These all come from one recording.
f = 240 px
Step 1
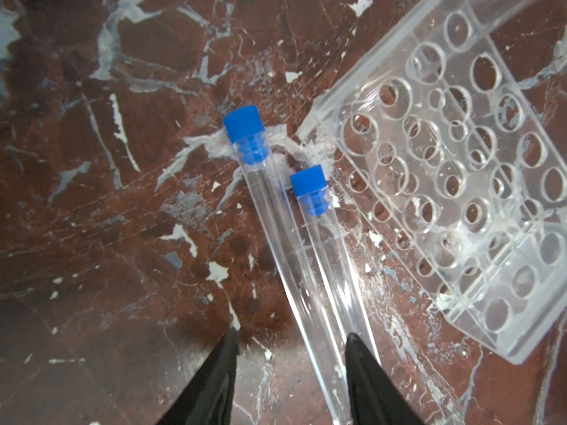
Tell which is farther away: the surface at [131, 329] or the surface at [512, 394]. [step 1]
the surface at [512, 394]
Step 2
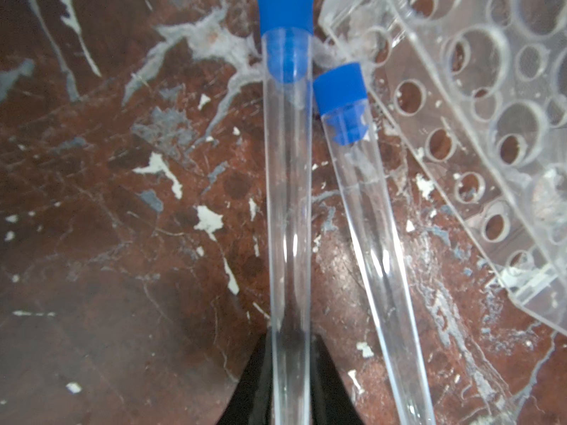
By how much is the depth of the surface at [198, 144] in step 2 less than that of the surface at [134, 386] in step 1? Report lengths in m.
0.029 m
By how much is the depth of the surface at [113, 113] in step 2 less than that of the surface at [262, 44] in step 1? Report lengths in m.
0.032 m
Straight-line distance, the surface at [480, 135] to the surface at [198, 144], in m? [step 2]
0.103 m
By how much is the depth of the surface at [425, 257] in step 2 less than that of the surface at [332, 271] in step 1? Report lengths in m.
0.028 m
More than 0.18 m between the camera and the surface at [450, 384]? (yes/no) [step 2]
no
